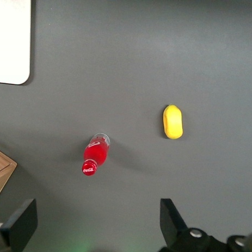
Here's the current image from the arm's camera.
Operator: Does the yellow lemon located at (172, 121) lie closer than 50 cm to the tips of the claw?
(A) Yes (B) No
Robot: (A)
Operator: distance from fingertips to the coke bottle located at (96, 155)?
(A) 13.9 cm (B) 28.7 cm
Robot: (B)
